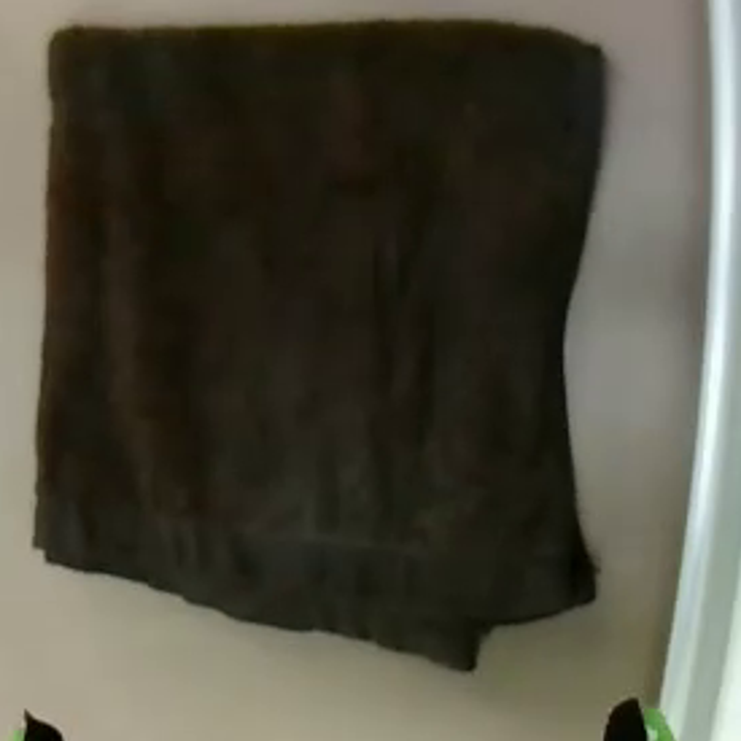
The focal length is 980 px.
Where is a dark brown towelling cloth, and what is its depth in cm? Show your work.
Pixel: (319, 224)
Edges: (313, 629), (324, 25)
Apparent size = sqrt((324 - 313)**2 + (629 - 25)**2) = 604 px
Real size ~ 16.9 cm
Depth = focal length * real size / apparent size = 980 * 16.9 / 604 = 27.4 cm
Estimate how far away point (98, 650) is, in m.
0.31
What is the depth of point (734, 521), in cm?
22.4
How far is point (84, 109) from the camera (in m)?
0.28
